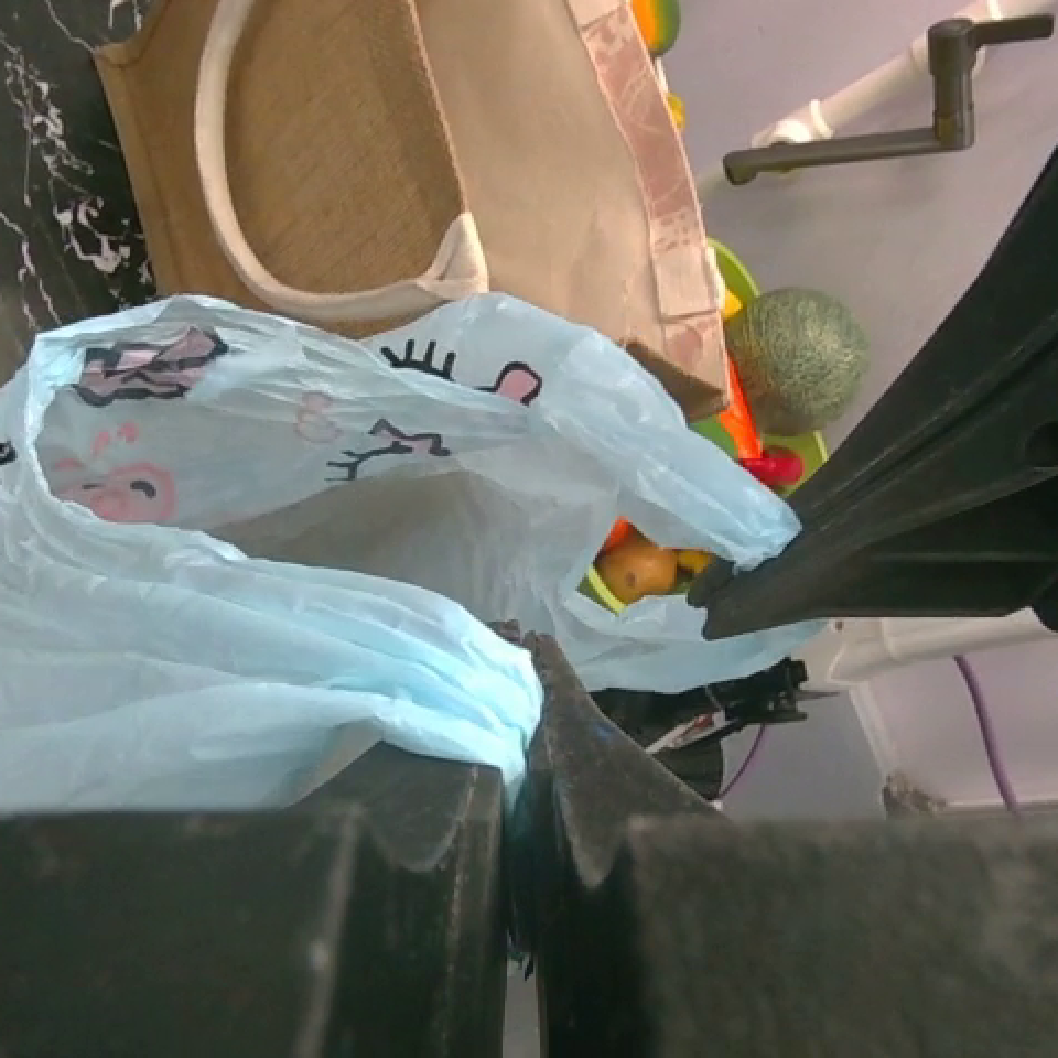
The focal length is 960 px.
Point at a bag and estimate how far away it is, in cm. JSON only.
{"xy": [402, 155], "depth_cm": 37.9}
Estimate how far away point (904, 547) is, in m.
0.204
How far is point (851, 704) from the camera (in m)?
0.910
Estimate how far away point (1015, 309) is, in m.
0.179
